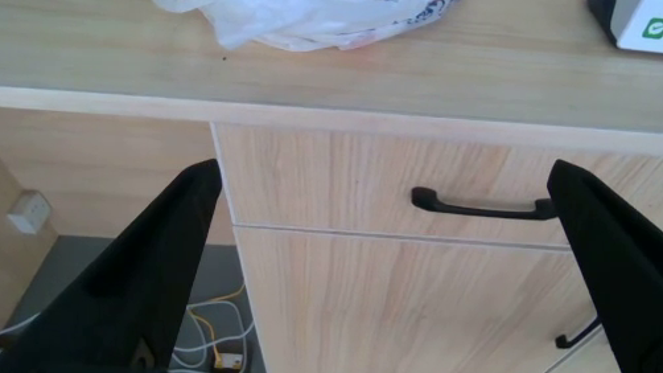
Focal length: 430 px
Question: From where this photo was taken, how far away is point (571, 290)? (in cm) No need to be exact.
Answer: around 46 centimeters

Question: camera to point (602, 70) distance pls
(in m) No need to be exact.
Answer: around 0.34 meters

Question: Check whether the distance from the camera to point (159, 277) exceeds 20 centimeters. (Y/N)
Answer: N

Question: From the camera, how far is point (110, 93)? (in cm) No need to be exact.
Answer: around 30 centimeters

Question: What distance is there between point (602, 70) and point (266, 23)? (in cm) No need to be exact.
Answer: around 27 centimeters

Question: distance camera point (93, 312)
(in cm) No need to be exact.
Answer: around 8 centimeters

